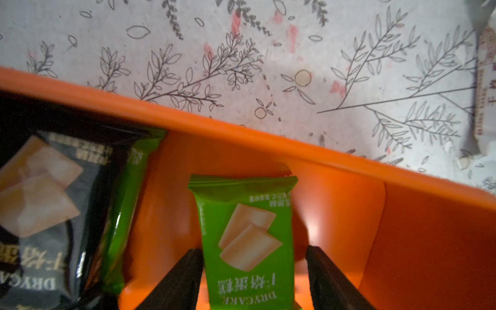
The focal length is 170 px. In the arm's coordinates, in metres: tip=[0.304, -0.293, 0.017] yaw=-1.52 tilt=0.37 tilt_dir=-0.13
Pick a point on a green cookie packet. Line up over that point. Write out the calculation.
Green cookie packet: at (247, 235)
Where the gripper would land: (250, 253)
Offset right in the image ~ -0.003 m
Offset up in the image ~ 0.018 m
Image right, in the arm's axes = (cos(yaw), sin(yaw)) = (cos(-1.52), sin(-1.52)) = (0.051, -0.999)
Image up, in the arm's axes = (-sin(yaw), cos(yaw)) = (0.999, 0.051)
Move = offset right * image right + offset up * image up = -0.003 * (0.051, -0.999) + 0.018 * (0.999, 0.051) = (0.018, 0.004) m
Target = tip + move = (0.304, -0.293) + (0.018, 0.004) = (0.322, -0.289) m
Distance to move = sqrt(0.018**2 + 0.004**2) = 0.018 m
Lined up to begin with (within 0.02 m)? 0.018 < 0.02, so yes
